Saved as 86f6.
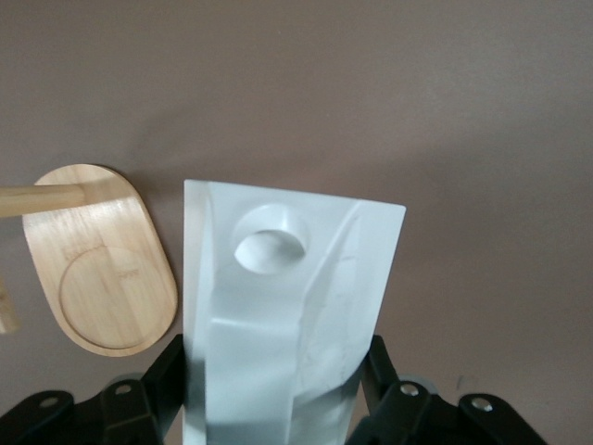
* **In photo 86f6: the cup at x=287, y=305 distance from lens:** 127 mm
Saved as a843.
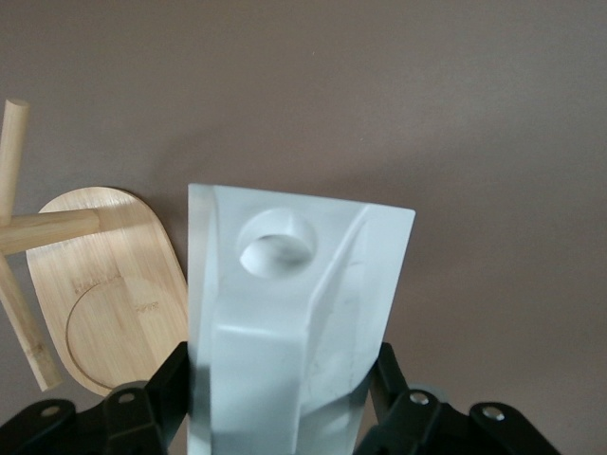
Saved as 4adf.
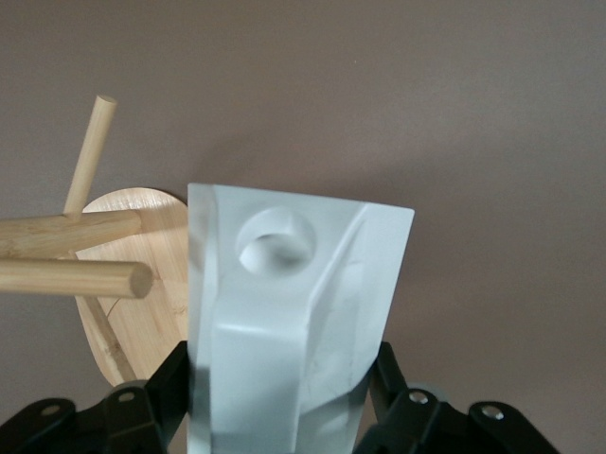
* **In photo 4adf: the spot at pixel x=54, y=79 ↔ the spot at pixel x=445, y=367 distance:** 504 mm
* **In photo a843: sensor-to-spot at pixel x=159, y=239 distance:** 362 mm
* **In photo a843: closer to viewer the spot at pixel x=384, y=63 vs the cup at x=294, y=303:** the cup at x=294, y=303
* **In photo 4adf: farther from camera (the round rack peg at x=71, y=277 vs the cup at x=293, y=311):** the cup
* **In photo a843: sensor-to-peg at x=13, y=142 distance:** 200 mm
